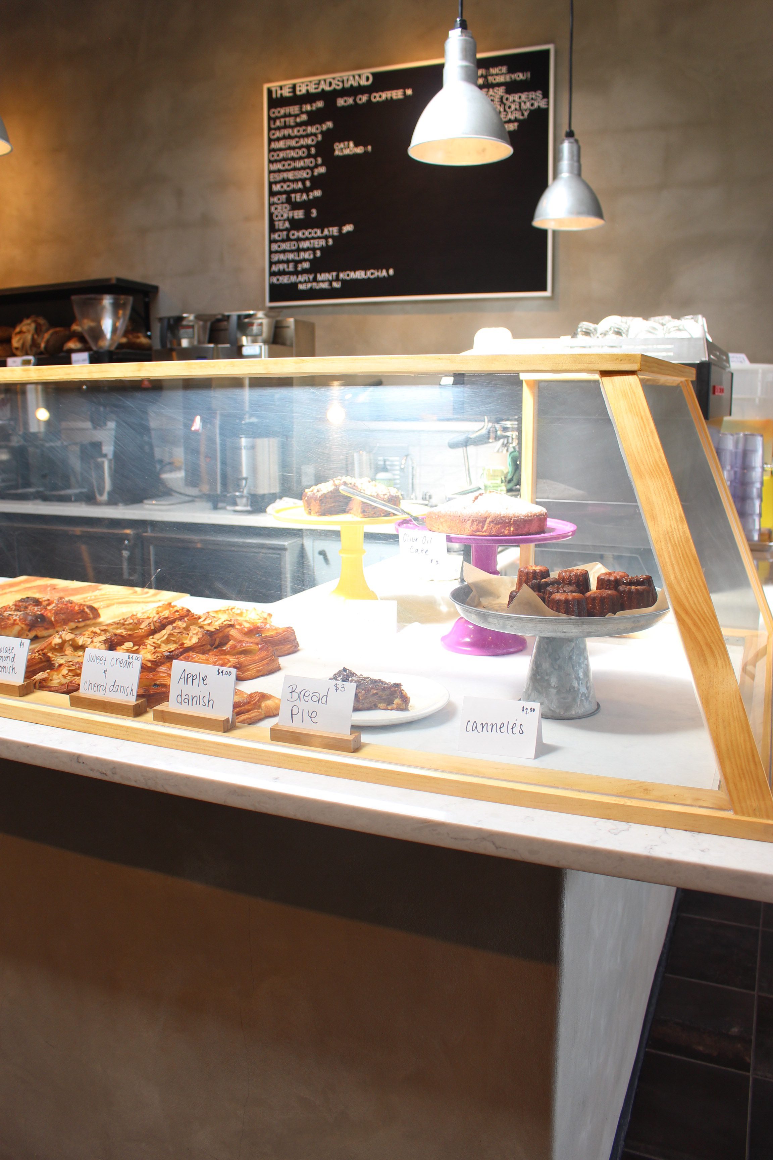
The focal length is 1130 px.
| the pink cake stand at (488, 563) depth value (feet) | 6 |
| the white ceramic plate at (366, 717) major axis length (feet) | 1 |
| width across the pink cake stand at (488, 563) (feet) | 1 |
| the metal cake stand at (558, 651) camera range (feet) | 5 |
